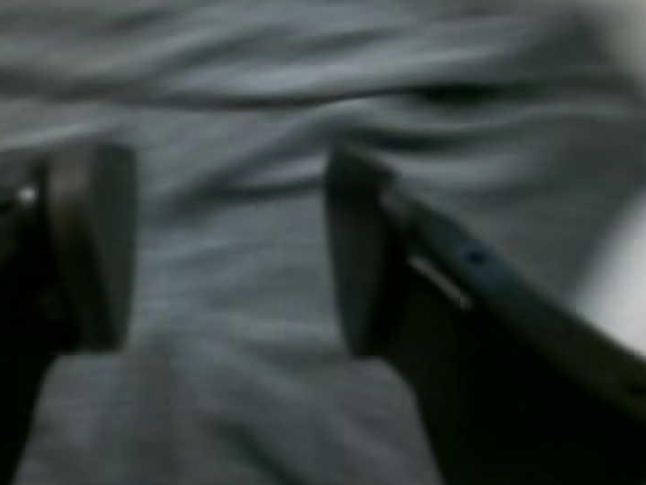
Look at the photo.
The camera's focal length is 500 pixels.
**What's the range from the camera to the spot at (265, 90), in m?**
roughly 0.211m

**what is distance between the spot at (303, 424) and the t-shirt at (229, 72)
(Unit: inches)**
roughly 5.7in

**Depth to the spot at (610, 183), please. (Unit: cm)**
roughly 25.5cm

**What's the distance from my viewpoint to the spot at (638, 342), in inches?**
roughly 9.6in

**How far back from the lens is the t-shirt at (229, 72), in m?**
roughly 0.208m

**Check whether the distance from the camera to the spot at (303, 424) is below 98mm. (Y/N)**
N

